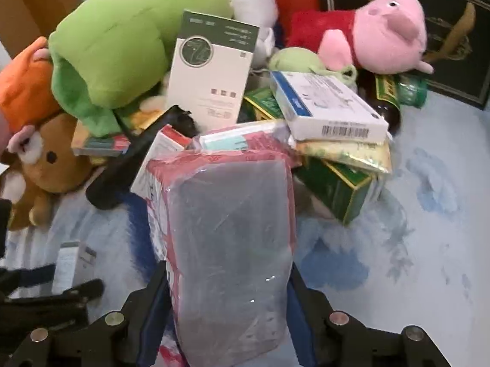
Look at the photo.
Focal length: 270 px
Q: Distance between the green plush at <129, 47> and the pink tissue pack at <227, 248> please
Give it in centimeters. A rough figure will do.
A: 22 centimeters
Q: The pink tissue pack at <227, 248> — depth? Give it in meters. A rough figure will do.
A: 0.09 meters
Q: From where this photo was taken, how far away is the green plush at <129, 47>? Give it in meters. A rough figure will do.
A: 0.21 meters
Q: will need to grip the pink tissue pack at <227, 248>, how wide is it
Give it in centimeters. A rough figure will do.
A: 5 centimeters
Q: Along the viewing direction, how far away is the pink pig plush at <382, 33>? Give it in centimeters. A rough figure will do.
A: 19 centimeters
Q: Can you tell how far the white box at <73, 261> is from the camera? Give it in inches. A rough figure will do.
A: 9 inches
